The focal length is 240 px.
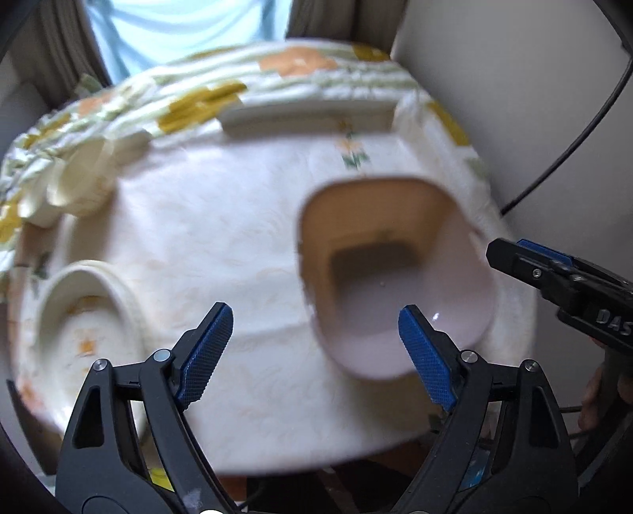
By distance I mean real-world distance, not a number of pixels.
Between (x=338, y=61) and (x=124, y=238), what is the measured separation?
0.942 m

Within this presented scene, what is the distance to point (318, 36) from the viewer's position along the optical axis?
89.9 centimetres

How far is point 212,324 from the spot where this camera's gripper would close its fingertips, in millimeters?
59

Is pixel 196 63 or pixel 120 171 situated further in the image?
pixel 196 63

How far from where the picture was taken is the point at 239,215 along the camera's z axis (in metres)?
0.229

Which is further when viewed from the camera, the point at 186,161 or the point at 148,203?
the point at 186,161

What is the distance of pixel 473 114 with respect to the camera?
63.7 centimetres

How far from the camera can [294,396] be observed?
16.0cm

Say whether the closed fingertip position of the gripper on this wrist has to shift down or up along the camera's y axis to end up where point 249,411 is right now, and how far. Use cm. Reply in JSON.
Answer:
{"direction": "down", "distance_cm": 9.6}

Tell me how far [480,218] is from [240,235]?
0.245 meters

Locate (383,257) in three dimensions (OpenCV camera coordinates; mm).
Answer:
(61, 13, 217)

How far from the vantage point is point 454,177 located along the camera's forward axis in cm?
23.6

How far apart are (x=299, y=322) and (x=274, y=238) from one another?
0.079 metres

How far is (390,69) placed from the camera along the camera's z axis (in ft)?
2.564

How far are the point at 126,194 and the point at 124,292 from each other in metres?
0.134

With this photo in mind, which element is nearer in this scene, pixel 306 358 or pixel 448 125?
pixel 306 358

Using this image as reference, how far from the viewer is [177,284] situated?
19.2 centimetres

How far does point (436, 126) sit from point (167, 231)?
0.332 m

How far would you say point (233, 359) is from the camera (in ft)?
0.553

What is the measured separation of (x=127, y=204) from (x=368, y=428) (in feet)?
1.115

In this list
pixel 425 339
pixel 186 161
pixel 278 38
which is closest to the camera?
pixel 425 339

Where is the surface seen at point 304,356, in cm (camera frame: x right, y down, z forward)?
(-0.9, 8.9, 17.6)

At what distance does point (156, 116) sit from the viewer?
54.3cm

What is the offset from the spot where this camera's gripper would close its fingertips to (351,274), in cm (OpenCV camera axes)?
(3.0, -0.8, 7.6)

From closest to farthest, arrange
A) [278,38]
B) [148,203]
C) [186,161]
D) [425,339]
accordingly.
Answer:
[425,339] → [148,203] → [186,161] → [278,38]

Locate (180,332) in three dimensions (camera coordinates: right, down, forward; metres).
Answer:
(-0.115, 0.075, 0.172)

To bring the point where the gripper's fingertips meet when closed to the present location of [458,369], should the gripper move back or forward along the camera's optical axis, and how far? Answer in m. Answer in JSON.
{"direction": "back", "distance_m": 0.067}
